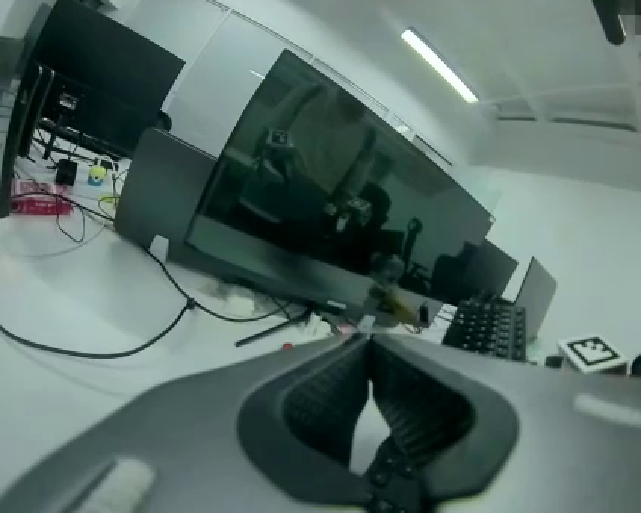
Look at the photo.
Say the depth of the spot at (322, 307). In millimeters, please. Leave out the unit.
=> 603
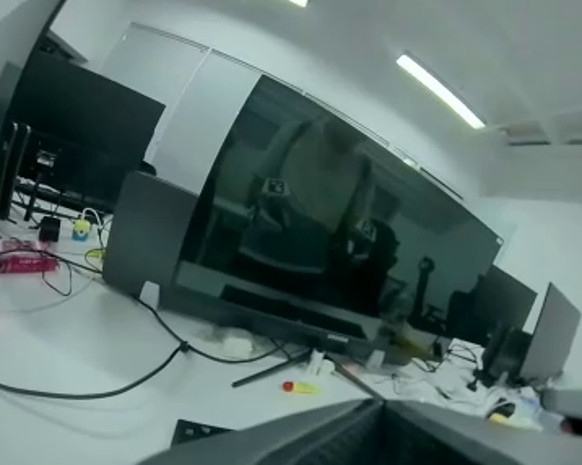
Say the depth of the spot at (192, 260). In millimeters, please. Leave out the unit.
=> 407
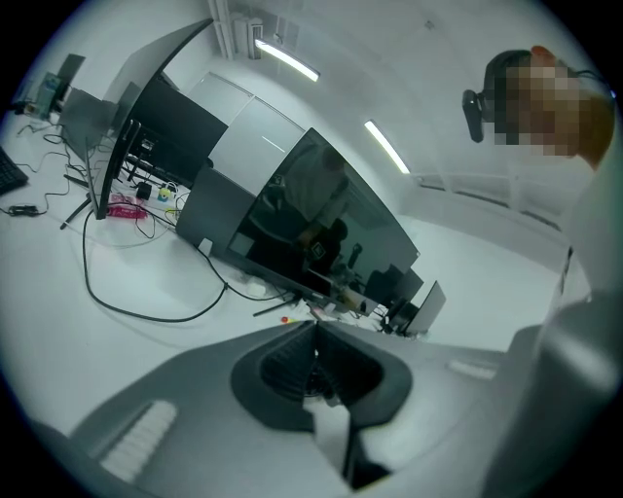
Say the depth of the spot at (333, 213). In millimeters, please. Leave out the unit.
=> 376
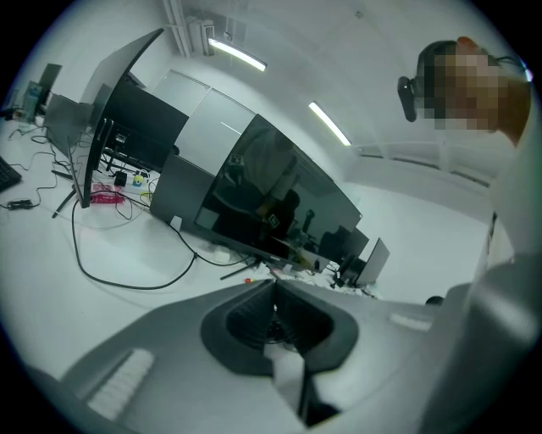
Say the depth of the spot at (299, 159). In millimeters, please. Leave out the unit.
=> 364
